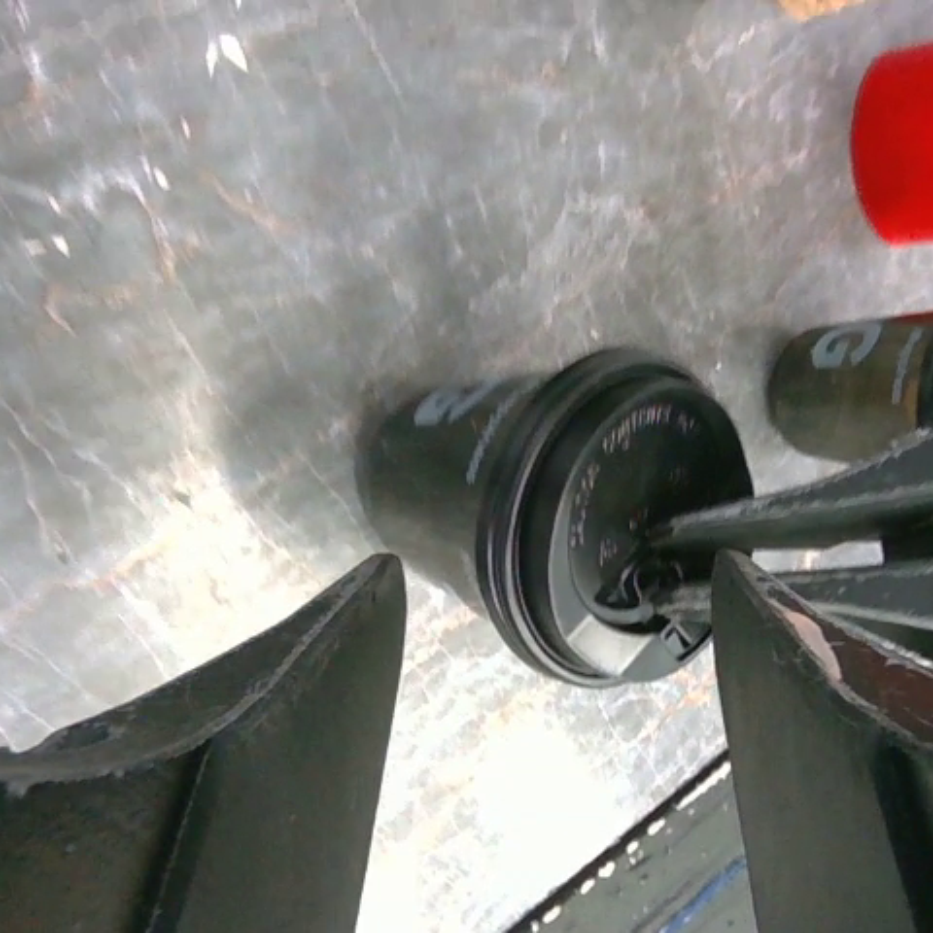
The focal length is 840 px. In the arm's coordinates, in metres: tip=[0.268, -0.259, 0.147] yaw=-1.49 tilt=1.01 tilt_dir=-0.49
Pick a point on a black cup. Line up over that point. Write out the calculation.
Black cup: pixel (875, 380)
Spot straight below the gripper: (260, 501)
Gap right in the image: about 0.243 m
Gap up in the image: about 0.037 m
Image right, in the arm's axes = (cos(yaw), sin(yaw)) = (cos(-1.49), sin(-1.49)) = (0.081, -0.997)
Image up, in the arm's axes = (-sin(yaw), cos(yaw)) = (0.997, 0.081)
Move = gap right * image right + gap up * image up = 0.243 * (0.081, -0.997) + 0.037 * (0.997, 0.081) = (0.057, -0.239) m
Goal = tip + move = (0.268, -0.259) + (0.057, -0.239) = (0.325, -0.498) m
Length of the move = sqrt(0.057^2 + (-0.239)^2) = 0.246 m
Lined up before moving (within 0.02 m)? 0.246 >= 0.02, so no
